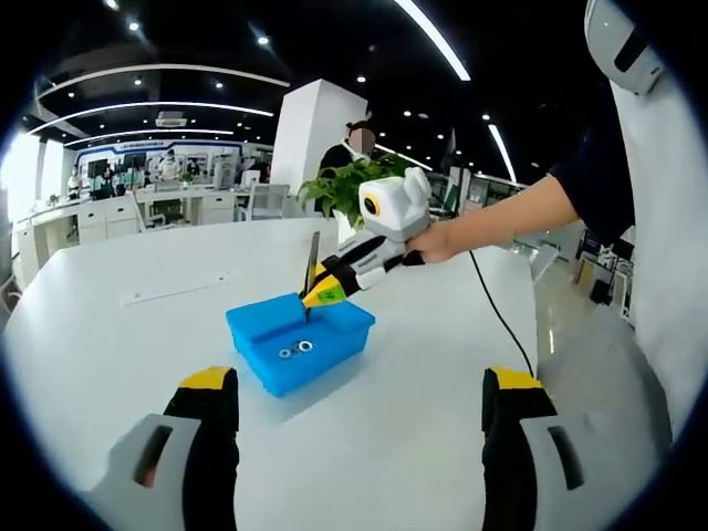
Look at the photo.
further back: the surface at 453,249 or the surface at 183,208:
The surface at 183,208.
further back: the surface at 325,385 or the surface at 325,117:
The surface at 325,117.
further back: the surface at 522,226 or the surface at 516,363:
The surface at 516,363.
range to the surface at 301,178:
121 inches.
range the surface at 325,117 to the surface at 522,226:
138 inches.
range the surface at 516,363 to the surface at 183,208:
156 inches.
